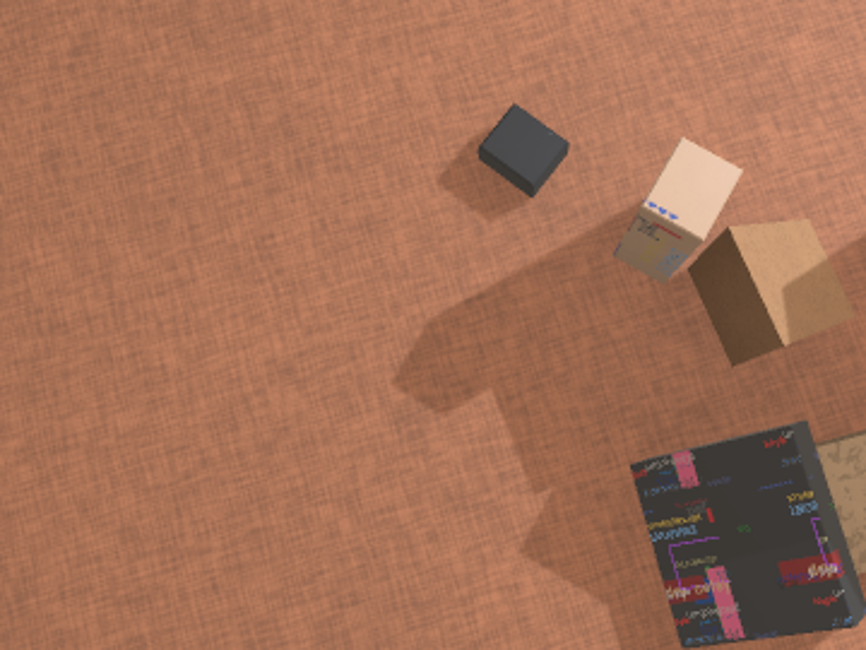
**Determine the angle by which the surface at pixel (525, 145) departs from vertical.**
90 deg.

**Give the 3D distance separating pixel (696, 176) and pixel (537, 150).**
10 centimetres.

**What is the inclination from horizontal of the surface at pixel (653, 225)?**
89 deg.

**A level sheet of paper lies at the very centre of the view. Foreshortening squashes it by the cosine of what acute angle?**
8 deg.

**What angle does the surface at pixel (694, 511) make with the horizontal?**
33 deg.

